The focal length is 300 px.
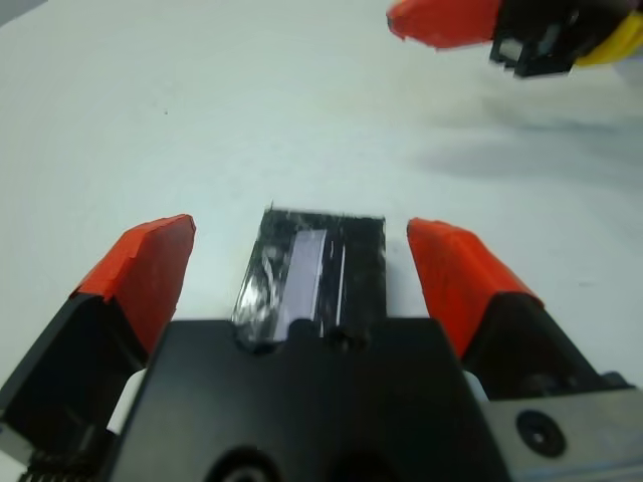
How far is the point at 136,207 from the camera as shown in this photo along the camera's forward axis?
168 mm

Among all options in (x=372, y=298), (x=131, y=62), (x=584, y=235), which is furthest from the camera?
(x=131, y=62)

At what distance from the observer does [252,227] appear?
0.513 feet

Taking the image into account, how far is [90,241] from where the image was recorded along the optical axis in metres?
0.16

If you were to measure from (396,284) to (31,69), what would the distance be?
37.8 cm

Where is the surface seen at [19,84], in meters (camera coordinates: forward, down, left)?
(0.261, -0.150, 0.253)

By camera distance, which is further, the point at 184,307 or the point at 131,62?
the point at 131,62

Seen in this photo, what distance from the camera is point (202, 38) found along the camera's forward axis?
11.40 inches

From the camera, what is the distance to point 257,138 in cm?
19.9

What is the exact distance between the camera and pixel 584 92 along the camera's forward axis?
0.706ft

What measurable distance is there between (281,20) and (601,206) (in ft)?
1.03

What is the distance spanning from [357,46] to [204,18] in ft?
0.57

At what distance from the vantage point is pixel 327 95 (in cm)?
22.4

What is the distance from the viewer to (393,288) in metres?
0.13

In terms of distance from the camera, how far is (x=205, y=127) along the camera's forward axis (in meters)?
0.21

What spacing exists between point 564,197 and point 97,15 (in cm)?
48.2

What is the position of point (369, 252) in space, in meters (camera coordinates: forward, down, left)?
(0.122, 0.000, -0.027)

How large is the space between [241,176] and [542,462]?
0.17 metres

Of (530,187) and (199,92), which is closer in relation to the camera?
(530,187)

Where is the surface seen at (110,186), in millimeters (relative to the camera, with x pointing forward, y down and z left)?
(179, -39, 114)

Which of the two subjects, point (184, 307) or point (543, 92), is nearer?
point (184, 307)

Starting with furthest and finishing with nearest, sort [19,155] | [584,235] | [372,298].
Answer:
[19,155] → [584,235] → [372,298]

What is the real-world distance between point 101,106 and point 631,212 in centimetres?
34.6
